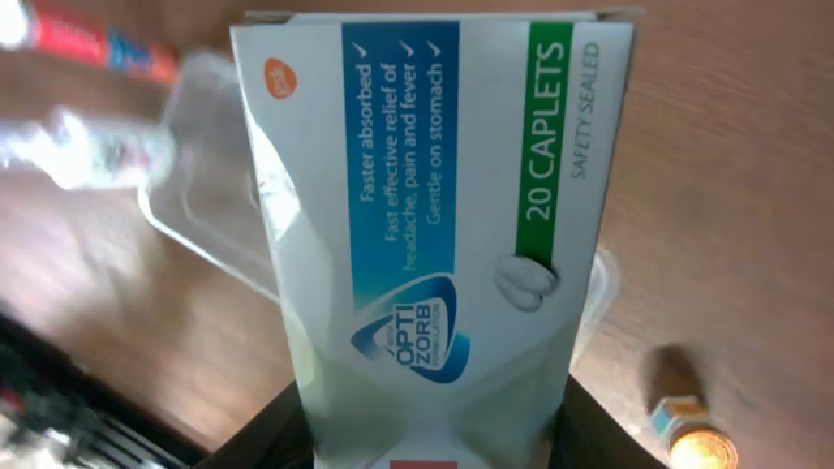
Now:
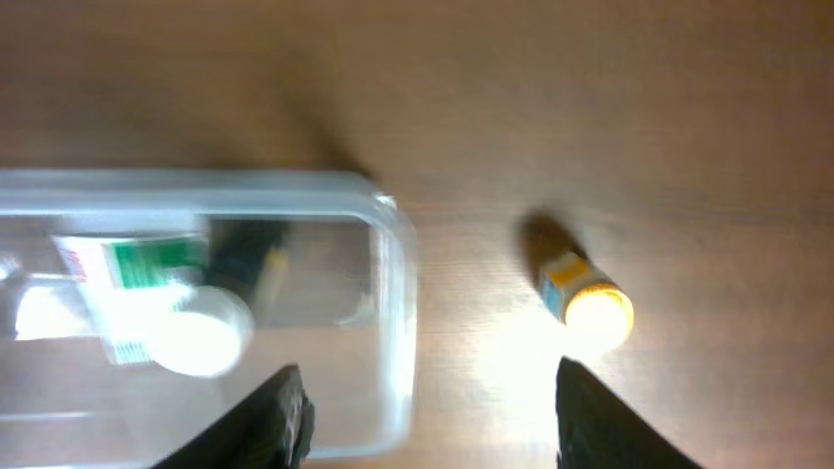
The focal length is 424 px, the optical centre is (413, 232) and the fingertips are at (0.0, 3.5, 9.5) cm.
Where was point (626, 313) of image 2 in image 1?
[724, 465]
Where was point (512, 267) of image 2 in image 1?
[635, 384]
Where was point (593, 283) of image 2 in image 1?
[706, 428]
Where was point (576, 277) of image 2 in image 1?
[693, 416]
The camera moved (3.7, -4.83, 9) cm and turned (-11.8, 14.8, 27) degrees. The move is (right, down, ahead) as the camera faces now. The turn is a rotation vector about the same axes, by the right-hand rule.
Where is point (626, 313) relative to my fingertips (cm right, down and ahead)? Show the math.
In image 1: (724, 465)
Lens distortion: small
Corrected for the turn = (724, 465) rotated by (11.8, -14.8, -27) degrees = (609, 231)
Parallax in y = 231 − 313 = -82 px
Pixels from centre = 231 − 232 = -1 px
Depth = (focal length × move down − pixels from centre × move ahead) ÷ parallax = (424 × (-4.83) − (-1) × 9) ÷ (-82) = (-2047.92 − (-9)) ÷ (-82) = -2038.92 ÷ (-82) = 24.9 cm
Right of the camera = (x − centre x) × depth ÷ focal length = (626 − 413) × 24.9 ÷ 424 = 12.5 cm
Down from the camera = (y − centre y) × depth ÷ focal length = (313 − 232) × 24.9 ÷ 424 = 4.8 cm
From the fingertips = (right, down, depth) − fingertips = (12.5, 4.8, 24.9) − (0.0, 3.5, 9.5) = (12.5, 1.3, 15.4) cm
If I closed now, would that point be between the fingertips? no
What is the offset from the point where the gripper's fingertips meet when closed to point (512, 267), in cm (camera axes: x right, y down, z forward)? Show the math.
In image 1: (635, 384)
Lens distortion: small
Corrected for the turn = (635, 384) rotated by (11.8, -14.8, -27) degrees = (528, 206)
Parallax in y = 206 − 267 = -61 px
Pixels from centre = 206 − 232 = -26 px
Depth = (focal length × move down − pixels from centre × move ahead) ÷ parallax = (424 × (-4.83) − (-26) × 9) ÷ (-61) = (-2047.92 − (-234)) ÷ (-61) = -1813.92 ÷ (-61) = 29.7 cm
Right of the camera = (x − centre x) × depth ÷ focal length = (512 − 413) × 29.7 ÷ 424 = 6.9 cm
Down from the camera = (y − centre y) × depth ÷ focal length = (267 − 232) × 29.7 ÷ 424 = 2.5 cm
From the fingertips = (right, down, depth) − fingertips = (6.9, 2.5, 29.7) − (0.0, 3.5, 9.5) = (6.9, -1.0, 20.2) cm
If I closed now, would that point be between the fingertips? no
